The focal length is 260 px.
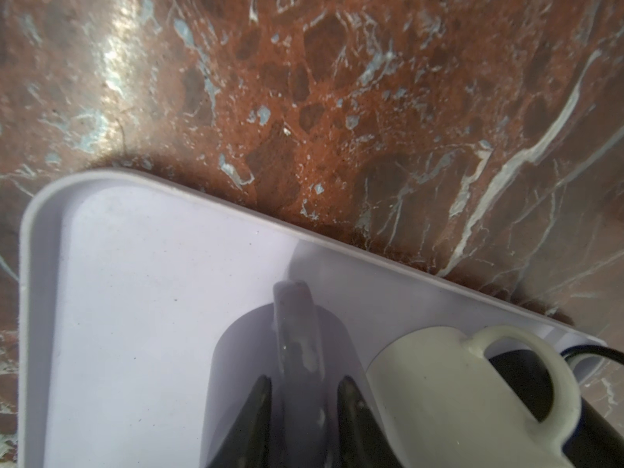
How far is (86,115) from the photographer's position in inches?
3.58

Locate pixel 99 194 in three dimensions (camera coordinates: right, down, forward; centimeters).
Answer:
(-8.4, -1.5, 10.0)

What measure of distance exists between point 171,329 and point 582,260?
10.27 inches

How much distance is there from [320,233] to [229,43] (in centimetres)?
8.2

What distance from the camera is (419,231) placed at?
0.145 meters

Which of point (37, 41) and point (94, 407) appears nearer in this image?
point (37, 41)

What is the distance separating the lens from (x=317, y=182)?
0.121m

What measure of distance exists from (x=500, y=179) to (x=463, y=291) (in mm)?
59

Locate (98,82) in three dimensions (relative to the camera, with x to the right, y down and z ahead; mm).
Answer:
(-74, -49, 88)

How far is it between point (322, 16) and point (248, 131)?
0.046 metres

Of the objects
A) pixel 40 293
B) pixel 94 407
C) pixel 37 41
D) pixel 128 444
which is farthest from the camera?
pixel 128 444

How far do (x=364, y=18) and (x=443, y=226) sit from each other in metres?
0.100

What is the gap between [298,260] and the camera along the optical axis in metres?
0.133

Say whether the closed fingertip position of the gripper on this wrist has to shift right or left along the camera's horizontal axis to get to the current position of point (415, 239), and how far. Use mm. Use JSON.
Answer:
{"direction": "right", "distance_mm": 62}

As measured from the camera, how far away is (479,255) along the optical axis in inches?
6.40

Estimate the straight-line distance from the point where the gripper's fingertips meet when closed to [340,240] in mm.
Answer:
67

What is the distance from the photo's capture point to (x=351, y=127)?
0.113 metres

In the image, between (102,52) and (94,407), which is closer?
(102,52)

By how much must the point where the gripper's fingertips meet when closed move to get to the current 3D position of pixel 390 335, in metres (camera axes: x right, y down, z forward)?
(0.056, 0.011, 0.080)

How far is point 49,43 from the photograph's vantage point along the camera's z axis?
0.266ft

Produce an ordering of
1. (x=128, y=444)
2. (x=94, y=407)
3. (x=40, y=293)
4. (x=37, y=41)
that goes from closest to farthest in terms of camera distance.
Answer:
(x=37, y=41) < (x=40, y=293) < (x=94, y=407) < (x=128, y=444)

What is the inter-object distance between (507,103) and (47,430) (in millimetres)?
299

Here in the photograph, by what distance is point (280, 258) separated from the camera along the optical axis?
5.13 inches

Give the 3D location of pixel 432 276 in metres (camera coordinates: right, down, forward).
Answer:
(0.065, 0.022, 0.146)

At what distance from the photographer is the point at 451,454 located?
126mm

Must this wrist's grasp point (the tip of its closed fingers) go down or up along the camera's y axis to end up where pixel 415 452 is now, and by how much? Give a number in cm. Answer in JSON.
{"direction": "down", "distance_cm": 5.3}

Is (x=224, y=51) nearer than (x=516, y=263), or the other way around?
(x=224, y=51)
